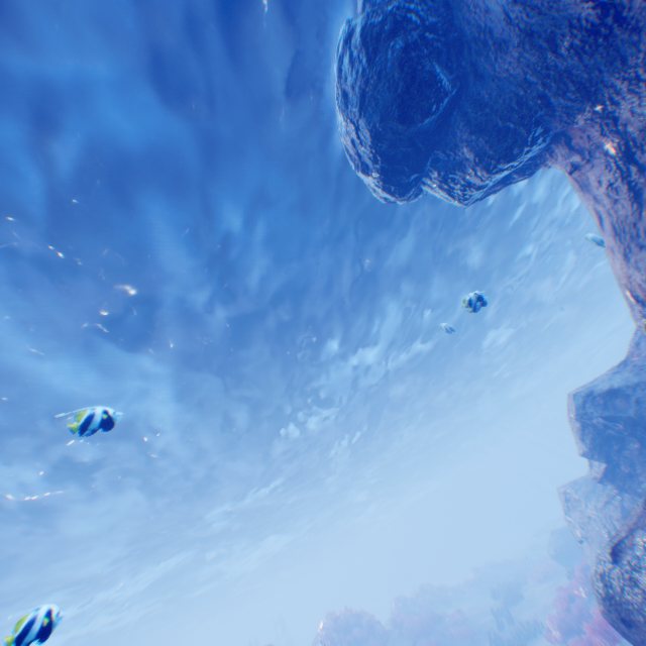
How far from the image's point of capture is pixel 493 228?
1522cm

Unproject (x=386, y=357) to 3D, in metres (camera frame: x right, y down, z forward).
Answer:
(3.70, 2.04, 18.92)

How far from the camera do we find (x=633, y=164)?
476 centimetres

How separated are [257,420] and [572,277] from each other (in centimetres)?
2427

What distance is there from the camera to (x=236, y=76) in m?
7.12

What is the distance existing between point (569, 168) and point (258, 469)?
21.6 meters

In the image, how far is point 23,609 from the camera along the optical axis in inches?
760

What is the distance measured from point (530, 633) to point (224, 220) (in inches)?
947

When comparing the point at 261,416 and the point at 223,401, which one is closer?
the point at 223,401

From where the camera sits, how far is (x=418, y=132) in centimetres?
564

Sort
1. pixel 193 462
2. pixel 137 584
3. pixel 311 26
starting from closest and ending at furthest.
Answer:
pixel 311 26 → pixel 193 462 → pixel 137 584

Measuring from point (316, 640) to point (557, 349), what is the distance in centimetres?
3498

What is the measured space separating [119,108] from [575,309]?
35.2 metres

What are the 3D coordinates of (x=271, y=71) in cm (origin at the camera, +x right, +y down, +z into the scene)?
(-118, -572, 734)

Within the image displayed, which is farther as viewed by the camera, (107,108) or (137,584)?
(137,584)

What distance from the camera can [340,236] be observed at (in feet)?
37.4

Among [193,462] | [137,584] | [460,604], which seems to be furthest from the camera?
[137,584]

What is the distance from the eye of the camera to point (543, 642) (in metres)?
15.1

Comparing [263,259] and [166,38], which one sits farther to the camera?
[263,259]

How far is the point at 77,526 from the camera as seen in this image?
52.6ft

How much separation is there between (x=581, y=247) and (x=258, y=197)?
22.2m

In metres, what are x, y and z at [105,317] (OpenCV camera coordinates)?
(-6.37, -0.16, 9.46)

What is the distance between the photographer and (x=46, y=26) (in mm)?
5520
